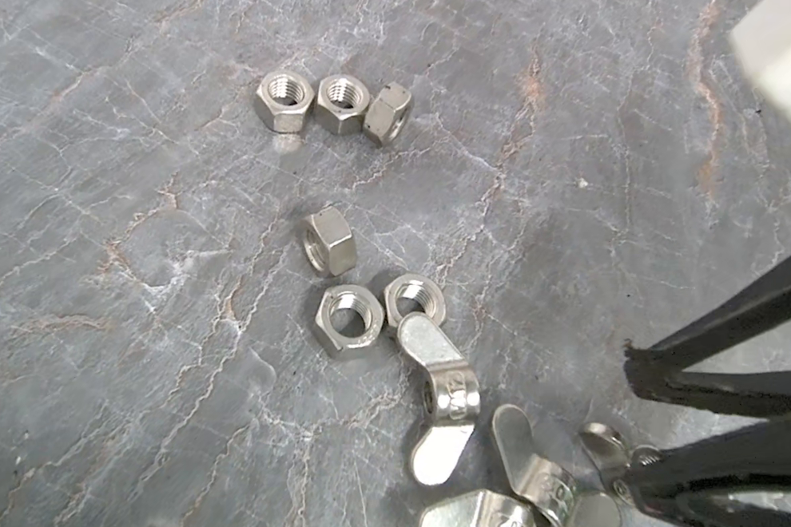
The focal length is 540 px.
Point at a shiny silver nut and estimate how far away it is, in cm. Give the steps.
Pixel: (286, 95)
Endpoints: (272, 130), (293, 72)
Apparent size = √((293 - 272)² + (130 - 72)²) = 62 px
Real size ≈ 2.8 cm
Depth = focal length × real size / apparent size = 540 × 2.8 / 62 = 24.4 cm
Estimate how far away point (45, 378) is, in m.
0.17
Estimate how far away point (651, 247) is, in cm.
24.7
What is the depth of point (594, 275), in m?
0.23
